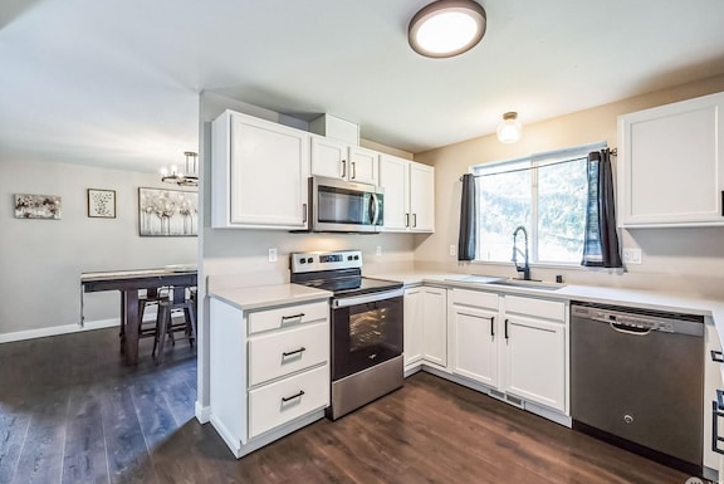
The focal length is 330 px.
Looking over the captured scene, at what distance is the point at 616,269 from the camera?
7.94ft

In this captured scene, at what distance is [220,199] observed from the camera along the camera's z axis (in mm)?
2243

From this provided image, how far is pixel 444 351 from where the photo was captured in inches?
114

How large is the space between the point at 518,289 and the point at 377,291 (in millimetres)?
1046

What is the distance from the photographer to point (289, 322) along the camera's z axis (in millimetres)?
2093

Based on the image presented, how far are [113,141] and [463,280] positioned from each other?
395 centimetres

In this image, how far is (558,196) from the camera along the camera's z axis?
281cm

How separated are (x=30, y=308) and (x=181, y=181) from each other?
283cm

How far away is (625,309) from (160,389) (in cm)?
357

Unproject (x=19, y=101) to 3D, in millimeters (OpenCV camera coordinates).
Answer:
(-2653, -1095, 2657)

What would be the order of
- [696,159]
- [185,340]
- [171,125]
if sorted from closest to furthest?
[696,159] < [171,125] < [185,340]

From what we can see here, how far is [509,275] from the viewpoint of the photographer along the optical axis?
3081mm

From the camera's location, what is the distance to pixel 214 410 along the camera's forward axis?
7.58 feet

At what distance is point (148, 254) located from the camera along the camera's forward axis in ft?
17.3

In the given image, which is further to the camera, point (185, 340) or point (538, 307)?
point (185, 340)

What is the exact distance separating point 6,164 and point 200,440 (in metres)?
4.65

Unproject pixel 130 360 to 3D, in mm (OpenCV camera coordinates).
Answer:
(-2411, 1234, 3529)

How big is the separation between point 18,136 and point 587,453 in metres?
5.68

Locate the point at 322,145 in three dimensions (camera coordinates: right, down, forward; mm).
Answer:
(-312, -782, 2652)

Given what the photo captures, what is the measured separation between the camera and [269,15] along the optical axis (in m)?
1.58

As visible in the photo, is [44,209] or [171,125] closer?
[171,125]

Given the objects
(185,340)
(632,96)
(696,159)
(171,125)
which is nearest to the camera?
(696,159)

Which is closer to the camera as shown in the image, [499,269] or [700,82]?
[700,82]
